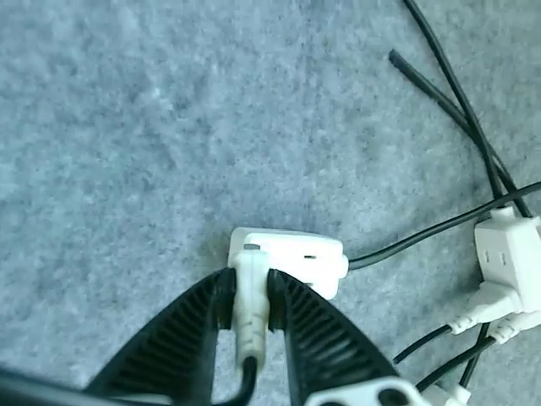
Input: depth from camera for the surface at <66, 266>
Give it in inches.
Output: 5.9 inches
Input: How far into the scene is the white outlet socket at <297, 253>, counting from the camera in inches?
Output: 6.5 inches
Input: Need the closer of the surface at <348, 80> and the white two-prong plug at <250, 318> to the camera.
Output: the white two-prong plug at <250, 318>
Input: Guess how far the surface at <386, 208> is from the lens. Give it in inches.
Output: 7.9 inches
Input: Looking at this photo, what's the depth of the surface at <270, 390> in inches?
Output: 7.4 inches
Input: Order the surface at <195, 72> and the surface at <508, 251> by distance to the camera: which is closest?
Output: the surface at <195, 72>
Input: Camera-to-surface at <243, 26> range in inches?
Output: 6.4 inches
